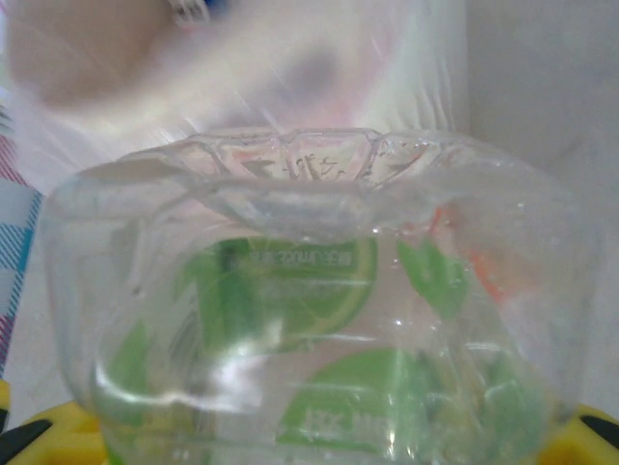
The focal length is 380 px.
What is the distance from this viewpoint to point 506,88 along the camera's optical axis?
37.6cm

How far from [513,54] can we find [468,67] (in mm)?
42

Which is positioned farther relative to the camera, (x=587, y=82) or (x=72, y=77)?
(x=587, y=82)

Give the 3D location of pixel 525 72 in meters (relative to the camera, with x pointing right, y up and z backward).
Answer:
(0.218, 0.159, -0.371)

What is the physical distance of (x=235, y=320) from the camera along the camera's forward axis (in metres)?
0.131

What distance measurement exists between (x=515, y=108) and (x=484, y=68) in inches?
2.34

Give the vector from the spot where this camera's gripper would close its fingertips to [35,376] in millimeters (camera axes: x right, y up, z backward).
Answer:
(-435, -194, -512)

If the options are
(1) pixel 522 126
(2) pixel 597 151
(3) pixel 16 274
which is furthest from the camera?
(3) pixel 16 274

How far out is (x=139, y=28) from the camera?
29.1 centimetres

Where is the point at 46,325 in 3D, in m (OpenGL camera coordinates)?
(-0.430, -0.152, -0.627)

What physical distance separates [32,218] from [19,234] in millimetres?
43

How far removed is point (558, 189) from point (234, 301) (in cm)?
32.2

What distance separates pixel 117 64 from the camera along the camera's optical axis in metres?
0.278

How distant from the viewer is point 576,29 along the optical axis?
1.180 ft

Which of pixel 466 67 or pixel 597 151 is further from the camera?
pixel 466 67

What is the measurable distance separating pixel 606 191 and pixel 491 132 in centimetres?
11.0

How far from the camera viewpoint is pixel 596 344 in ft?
0.960

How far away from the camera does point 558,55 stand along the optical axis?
361 millimetres

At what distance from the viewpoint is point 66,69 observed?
9.57 inches

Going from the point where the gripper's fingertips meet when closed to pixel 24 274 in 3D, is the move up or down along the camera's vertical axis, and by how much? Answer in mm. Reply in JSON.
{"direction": "down", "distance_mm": 47}

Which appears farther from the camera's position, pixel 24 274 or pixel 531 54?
pixel 24 274

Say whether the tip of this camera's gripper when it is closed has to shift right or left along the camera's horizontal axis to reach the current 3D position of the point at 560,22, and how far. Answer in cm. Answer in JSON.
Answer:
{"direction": "right", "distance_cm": 24.9}

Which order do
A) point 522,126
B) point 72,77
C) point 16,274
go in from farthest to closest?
point 16,274 > point 522,126 > point 72,77

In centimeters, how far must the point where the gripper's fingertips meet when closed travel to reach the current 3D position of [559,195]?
33.0

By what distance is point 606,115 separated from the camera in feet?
1.081

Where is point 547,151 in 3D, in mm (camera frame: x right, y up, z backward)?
(222, 75, -344)

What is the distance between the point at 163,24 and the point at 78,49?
0.077 meters
